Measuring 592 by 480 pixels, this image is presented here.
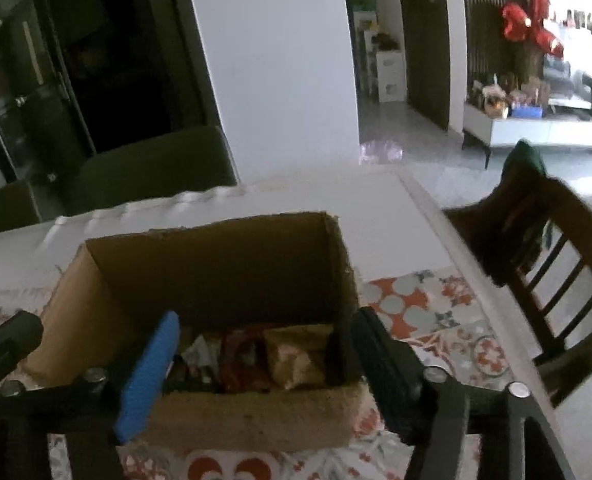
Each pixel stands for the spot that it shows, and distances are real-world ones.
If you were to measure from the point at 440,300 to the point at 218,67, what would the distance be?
1171 millimetres

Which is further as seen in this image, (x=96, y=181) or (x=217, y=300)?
(x=96, y=181)

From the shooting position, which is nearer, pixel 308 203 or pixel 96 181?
pixel 308 203

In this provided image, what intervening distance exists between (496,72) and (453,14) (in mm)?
546

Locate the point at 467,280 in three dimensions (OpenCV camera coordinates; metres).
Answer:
(0.216, 0.053, 0.355)

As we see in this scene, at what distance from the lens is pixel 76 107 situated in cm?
118.3

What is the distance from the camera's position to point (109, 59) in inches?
44.03

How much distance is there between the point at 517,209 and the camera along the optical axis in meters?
0.477

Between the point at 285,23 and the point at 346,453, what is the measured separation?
1.290 meters

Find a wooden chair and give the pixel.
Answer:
[558,262]

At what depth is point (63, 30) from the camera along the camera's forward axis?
3.090ft

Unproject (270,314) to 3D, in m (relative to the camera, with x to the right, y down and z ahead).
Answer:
(-0.025, 0.076, 0.314)

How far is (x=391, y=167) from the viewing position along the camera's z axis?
59.0cm

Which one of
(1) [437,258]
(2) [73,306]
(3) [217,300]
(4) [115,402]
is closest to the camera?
(4) [115,402]

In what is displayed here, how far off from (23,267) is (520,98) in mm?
2700

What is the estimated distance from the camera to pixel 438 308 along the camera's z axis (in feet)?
1.095

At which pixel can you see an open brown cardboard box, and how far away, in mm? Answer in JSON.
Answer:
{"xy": [219, 272], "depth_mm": 276}

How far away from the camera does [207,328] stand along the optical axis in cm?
32.4

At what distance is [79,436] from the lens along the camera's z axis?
5.2cm
